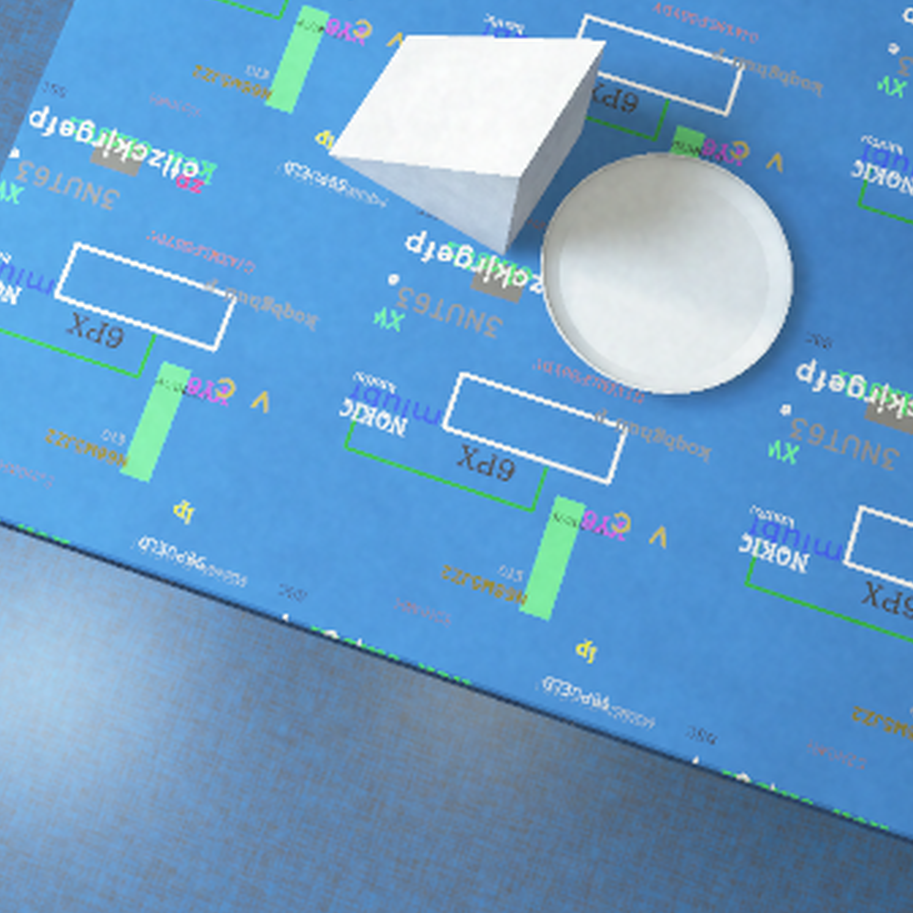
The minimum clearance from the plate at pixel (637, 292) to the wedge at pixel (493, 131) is 1.3 centimeters.
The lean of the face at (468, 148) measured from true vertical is 43 degrees.
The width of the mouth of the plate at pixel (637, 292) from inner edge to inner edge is 13.7 centimeters.
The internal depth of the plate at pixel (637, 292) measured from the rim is 0.9 centimeters.
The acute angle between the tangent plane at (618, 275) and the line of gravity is 90 degrees.
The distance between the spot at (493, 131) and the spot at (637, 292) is 13.8 centimeters.
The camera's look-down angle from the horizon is 77 degrees.
